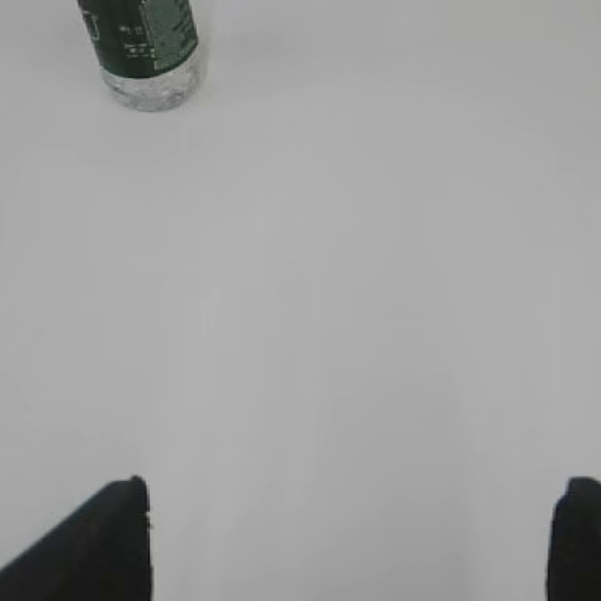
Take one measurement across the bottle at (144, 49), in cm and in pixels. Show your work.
Actual size ≈ 5.6 cm
Endpoints: (98, 59), (199, 39)
Size in the image = √((199 − 98)² + (59 − 39)²) = 103 px
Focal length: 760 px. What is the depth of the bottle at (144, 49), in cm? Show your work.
Depth = focal length × actual size / size in the image = 760 × 5.6 / 103 = 41.3 cm
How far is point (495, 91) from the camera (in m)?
0.48
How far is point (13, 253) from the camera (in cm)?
39.8
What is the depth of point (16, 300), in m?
0.38
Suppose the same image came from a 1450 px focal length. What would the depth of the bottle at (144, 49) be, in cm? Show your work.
Depth = focal length × actual size / size in the image = 1450 × 5.6 / 103 = 78.8 cm
